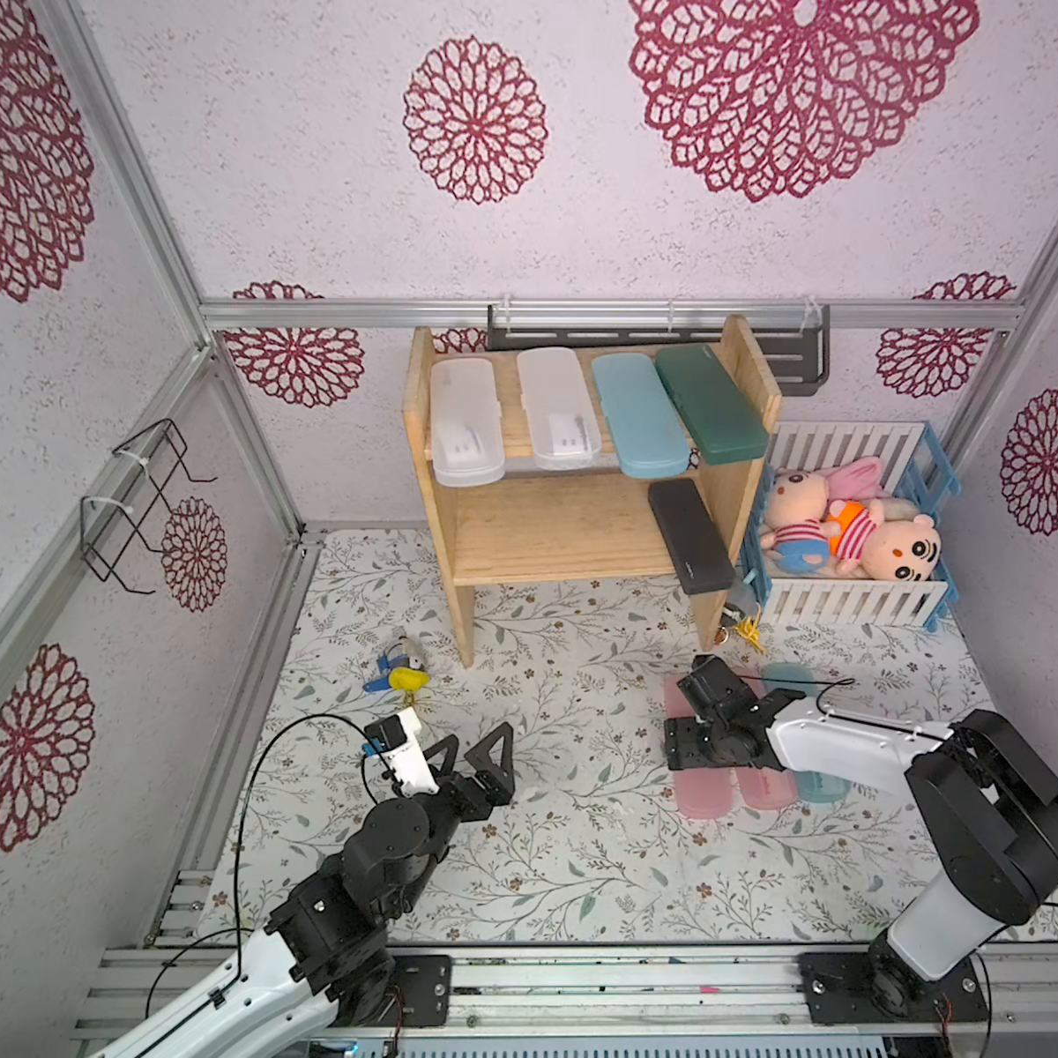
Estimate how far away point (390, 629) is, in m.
1.091
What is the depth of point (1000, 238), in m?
0.898
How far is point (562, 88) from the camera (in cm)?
75.8
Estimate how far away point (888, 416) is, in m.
1.128
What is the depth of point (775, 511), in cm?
108.0
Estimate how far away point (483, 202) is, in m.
0.850
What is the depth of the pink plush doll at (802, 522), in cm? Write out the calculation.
True span ~ 16.8 cm
Edges: (802, 471), (802, 572)
Span in pixels = 572 - 471 = 101 px
Focal length ~ 660 px
Distance from the camera = focal length * true span / span in pixels = 660 * 16.8 / 101 = 109.8 cm
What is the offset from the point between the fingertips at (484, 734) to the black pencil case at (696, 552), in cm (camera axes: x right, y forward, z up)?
27.2, 12.0, 22.0
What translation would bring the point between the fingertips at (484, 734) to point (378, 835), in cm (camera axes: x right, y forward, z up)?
-6.4, -20.3, -4.1
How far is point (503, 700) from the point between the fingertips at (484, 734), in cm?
23.7
